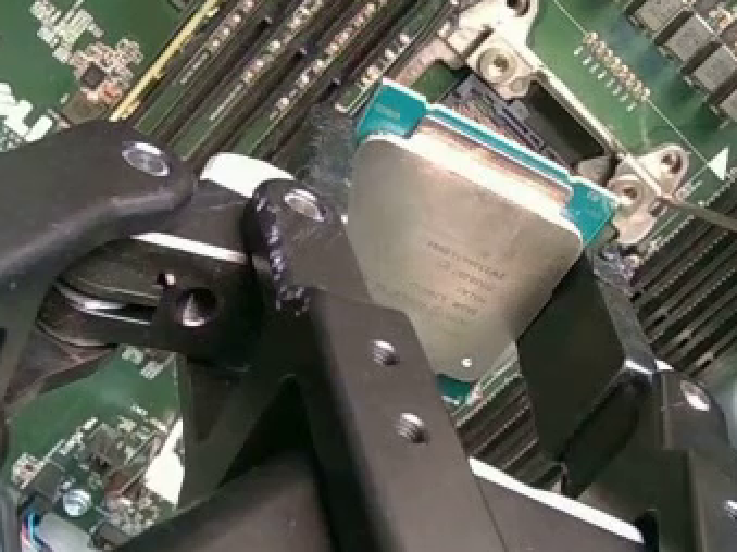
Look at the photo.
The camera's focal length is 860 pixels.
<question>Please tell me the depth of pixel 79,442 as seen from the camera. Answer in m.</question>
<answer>~0.24 m</answer>
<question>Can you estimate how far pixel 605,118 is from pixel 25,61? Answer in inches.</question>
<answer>~5 in</answer>
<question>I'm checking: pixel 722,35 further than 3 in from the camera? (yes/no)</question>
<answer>yes</answer>
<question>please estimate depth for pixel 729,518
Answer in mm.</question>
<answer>~92 mm</answer>
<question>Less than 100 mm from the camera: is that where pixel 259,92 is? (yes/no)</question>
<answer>no</answer>
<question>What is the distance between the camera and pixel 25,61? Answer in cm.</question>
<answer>~20 cm</answer>
